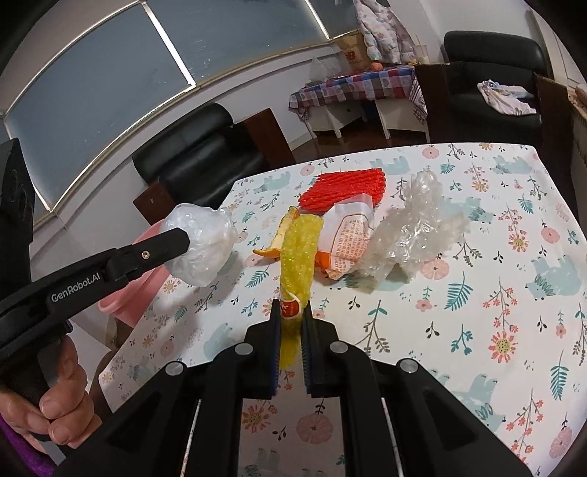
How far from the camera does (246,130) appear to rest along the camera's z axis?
110.1 centimetres

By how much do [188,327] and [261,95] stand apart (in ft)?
6.78

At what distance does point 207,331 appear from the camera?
200 mm

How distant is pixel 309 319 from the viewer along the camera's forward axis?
0.10 metres

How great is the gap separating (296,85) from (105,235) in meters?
2.23

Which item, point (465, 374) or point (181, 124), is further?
point (181, 124)

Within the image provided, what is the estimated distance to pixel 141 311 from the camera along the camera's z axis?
27.8cm

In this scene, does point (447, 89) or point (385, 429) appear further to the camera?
point (447, 89)

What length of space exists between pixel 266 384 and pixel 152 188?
1159 mm

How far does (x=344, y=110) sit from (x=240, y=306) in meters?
2.10

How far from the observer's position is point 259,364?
7.4 centimetres

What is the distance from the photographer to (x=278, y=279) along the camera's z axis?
0.695ft

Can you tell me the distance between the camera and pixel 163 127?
1349 mm

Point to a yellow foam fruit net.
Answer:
(299, 253)

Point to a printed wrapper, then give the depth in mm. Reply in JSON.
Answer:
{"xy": [347, 240], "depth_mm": 155}

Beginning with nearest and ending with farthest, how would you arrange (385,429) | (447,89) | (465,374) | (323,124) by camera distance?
(385,429)
(465,374)
(447,89)
(323,124)

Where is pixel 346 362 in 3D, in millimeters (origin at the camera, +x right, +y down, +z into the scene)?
(19, 39, 69)

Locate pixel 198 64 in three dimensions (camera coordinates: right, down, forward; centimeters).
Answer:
(-75.4, -149.9, 126.2)

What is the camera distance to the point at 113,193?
1.35m

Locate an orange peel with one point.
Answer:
(281,239)
